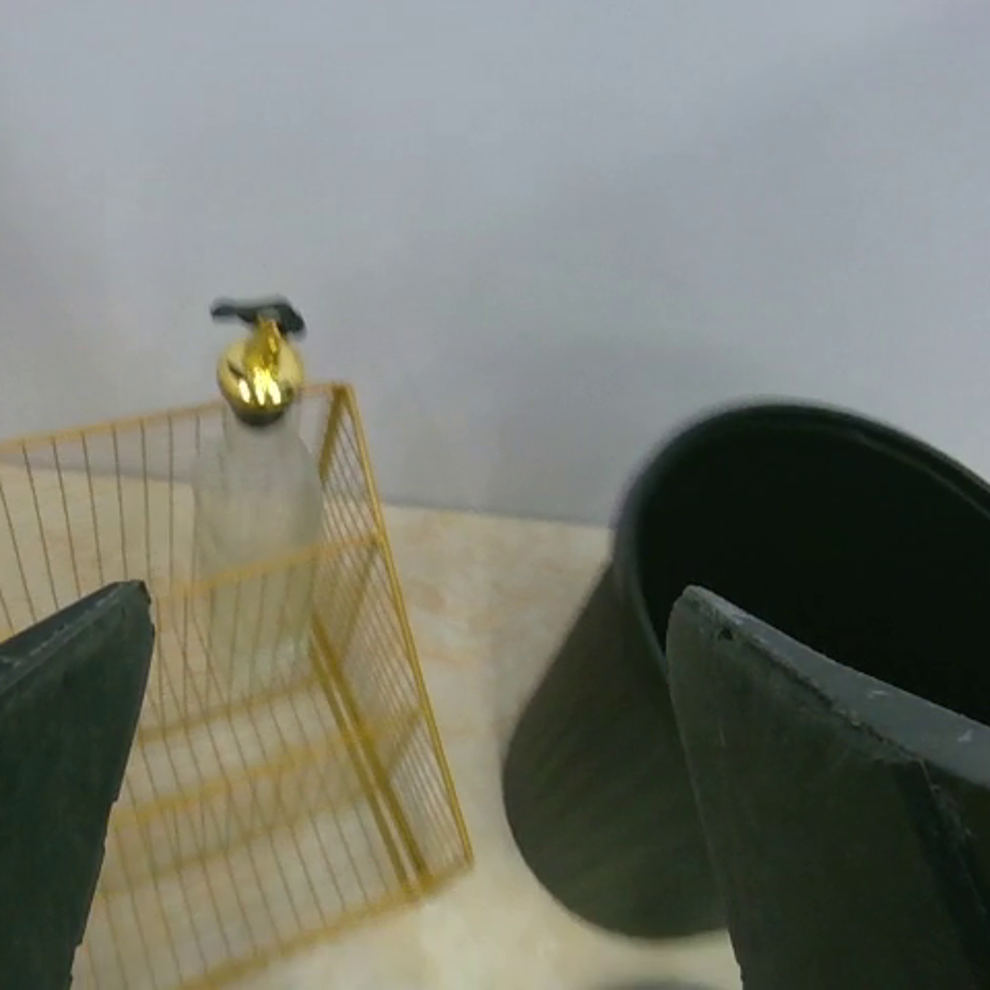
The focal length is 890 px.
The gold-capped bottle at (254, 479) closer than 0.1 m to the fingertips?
No
